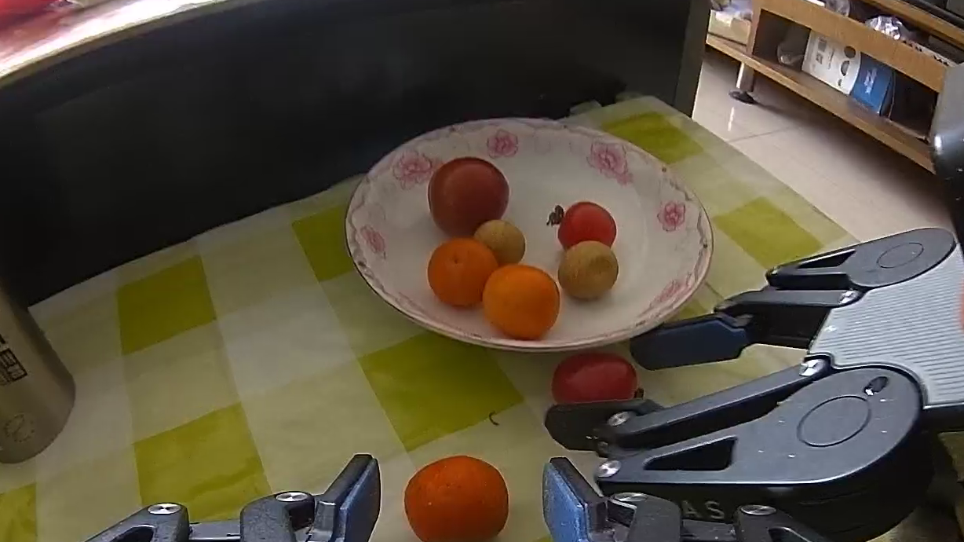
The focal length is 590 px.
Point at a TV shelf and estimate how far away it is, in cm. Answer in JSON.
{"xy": [852, 41], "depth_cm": 89.1}
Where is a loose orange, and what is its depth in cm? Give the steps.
Position in the image: (457, 500)
Opposite edges: (403, 501), (509, 501)
Apparent size = 509 - 403 = 106 px
Actual size: about 3.6 cm
Depth = focal length * actual size / apparent size = 590 * 3.6 / 106 = 20.0 cm
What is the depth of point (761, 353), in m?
0.264
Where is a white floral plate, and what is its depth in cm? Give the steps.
Position in the image: (691, 253)
Opposite edges: (346, 235), (712, 235)
Apparent size = 712 - 346 = 366 px
Actual size: about 17.9 cm
Depth = focal length * actual size / apparent size = 590 * 17.9 / 366 = 28.9 cm
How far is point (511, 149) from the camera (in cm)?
34.5
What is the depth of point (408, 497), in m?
0.194
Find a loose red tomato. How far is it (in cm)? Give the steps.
Position in the image: (594, 376)
Opposite edges: (552, 379), (636, 374)
Apparent size = sqrt((636 - 552)^2 + (379 - 374)^2) = 84 px
Actual size: about 3.5 cm
Depth = focal length * actual size / apparent size = 590 * 3.5 / 84 = 24.6 cm
